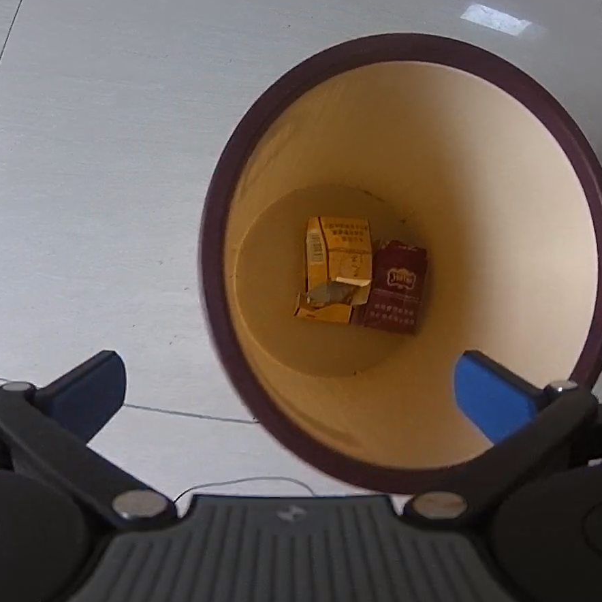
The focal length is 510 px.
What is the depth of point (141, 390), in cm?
44.7
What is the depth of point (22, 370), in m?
0.432
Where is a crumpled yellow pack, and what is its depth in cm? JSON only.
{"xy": [336, 280], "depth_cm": 45.5}
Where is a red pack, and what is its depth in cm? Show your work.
Pixel: (393, 290)
Endpoints: (385, 331), (408, 244)
Apparent span = √((408 − 385)² + (331 − 244)²) = 90 px
Real span ≈ 8.5 cm
Depth = focal length × real span / apparent span = 510 × 8.5 / 90 = 48.2 cm
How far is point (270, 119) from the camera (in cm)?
24.0
